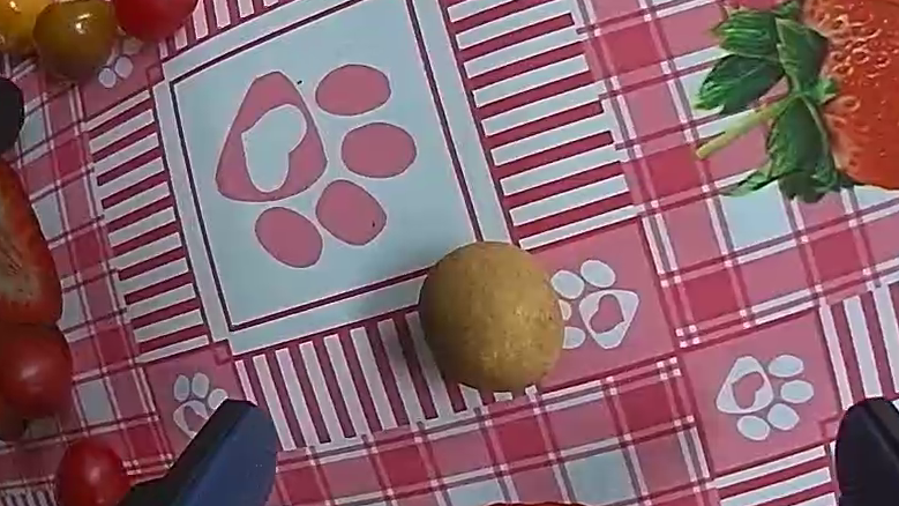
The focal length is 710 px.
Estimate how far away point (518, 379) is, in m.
0.127
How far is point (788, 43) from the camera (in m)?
0.137
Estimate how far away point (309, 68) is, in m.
0.150
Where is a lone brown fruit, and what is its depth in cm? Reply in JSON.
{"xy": [489, 314], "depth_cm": 12.3}
